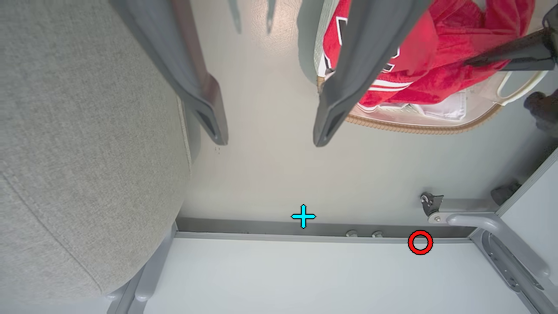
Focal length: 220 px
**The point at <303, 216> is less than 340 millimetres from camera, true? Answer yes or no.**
No

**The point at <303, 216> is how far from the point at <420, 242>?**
Roughly 372 millimetres

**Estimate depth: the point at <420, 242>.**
Roughly 656 millimetres

